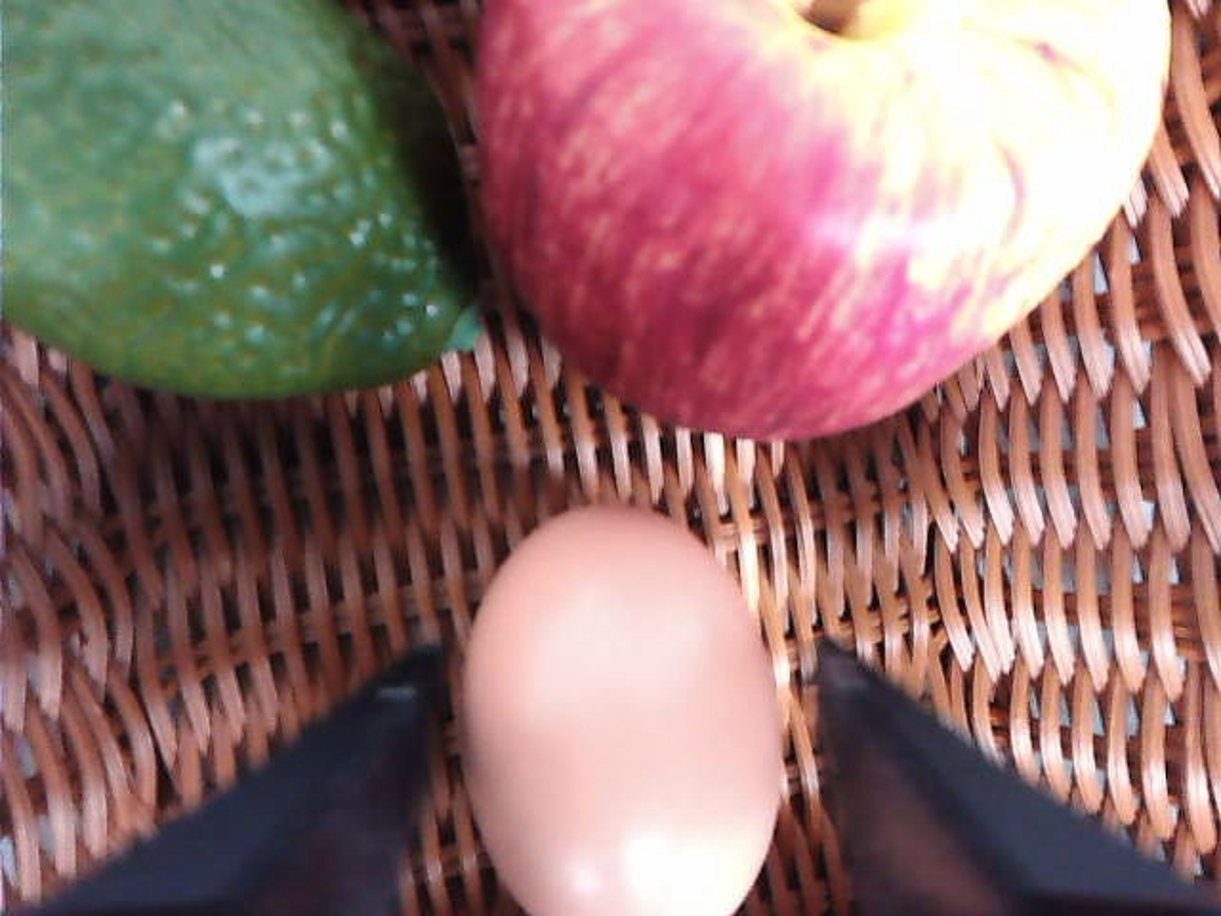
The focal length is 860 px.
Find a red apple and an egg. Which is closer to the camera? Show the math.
Red apple: at (765, 218), depth ≈ 7.2 cm
Egg: at (624, 762), depth ≈ 10.3 cm
Compare the depths: 7.2 < 10.3
Answer: red apple
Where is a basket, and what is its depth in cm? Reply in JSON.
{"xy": [218, 563], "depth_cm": 13.3}
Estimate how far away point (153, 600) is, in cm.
13.2
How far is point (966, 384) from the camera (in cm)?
13.8
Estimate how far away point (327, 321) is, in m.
0.10
